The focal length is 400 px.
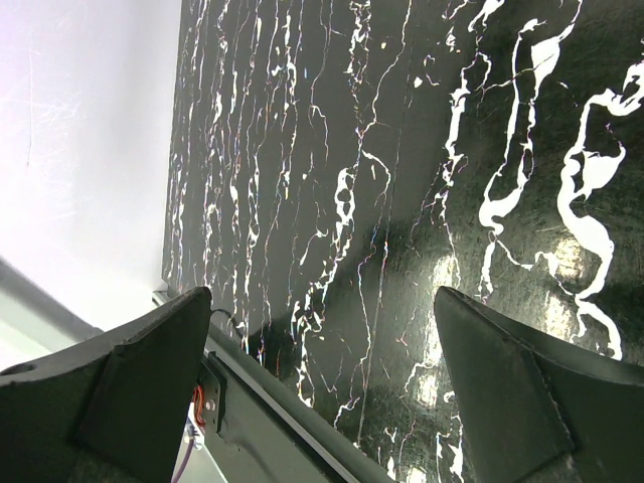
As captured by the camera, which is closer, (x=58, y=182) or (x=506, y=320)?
(x=506, y=320)

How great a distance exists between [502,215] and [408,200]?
0.066 metres

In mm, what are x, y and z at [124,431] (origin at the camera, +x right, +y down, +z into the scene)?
(-45, 41, 86)

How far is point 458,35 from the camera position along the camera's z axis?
0.226m

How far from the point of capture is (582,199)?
171mm

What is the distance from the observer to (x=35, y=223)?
661 millimetres

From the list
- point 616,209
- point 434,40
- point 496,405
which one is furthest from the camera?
point 434,40

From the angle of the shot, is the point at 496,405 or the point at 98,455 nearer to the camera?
the point at 98,455

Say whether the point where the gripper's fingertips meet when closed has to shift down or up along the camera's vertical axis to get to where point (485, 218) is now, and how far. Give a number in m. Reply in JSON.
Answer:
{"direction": "up", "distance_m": 0.034}

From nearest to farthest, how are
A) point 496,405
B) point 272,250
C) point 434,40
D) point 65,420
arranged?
point 65,420
point 496,405
point 434,40
point 272,250

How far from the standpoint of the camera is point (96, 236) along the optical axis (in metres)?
0.714

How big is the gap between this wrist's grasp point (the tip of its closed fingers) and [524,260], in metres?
0.108

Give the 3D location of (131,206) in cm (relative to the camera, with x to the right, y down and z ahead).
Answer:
(-36.7, -7.4, 73.8)

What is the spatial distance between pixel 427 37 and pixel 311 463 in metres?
0.333

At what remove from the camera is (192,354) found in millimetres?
130

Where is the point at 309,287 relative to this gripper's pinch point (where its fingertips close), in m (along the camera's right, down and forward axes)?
(-0.013, 0.017, 0.193)

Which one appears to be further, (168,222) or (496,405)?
(168,222)

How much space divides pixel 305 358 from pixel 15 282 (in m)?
0.283

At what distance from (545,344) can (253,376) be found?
39.3 cm

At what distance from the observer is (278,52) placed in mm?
401

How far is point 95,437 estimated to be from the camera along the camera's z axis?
0.249 feet

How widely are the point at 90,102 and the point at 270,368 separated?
587mm

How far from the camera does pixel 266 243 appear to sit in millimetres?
408

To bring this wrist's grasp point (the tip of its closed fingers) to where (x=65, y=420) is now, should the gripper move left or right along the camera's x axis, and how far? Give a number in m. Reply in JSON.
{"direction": "left", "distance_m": 0.043}

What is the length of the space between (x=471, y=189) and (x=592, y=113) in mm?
65

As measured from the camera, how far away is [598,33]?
16.8 cm

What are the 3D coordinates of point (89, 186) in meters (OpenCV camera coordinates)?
(-0.422, -0.105, 0.696)
